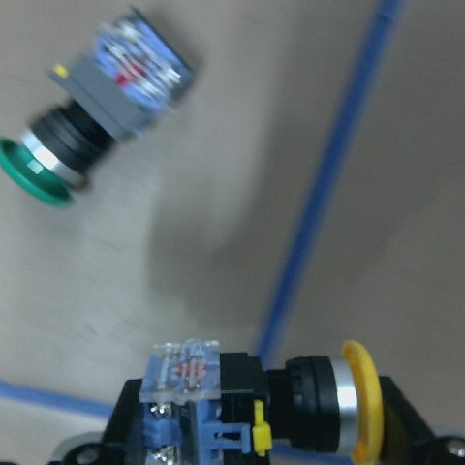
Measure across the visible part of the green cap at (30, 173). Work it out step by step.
Actual size: about 1.2 cm
Opposite edges: (20, 185), (40, 163)
Size in the image = sqrt((40 - 20)^2 + (185 - 163)^2) = 30 px
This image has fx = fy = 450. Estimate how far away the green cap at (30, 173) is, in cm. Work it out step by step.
Distance = focal length * actual size / size in the image = 450 * 1.2 / 30 = 18.0 cm
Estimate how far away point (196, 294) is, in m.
0.217
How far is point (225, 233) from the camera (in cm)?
21.0
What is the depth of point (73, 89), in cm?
16.9
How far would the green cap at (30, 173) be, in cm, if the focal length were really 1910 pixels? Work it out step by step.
Distance = focal length * actual size / size in the image = 1910 * 1.2 / 30 = 76.4 cm
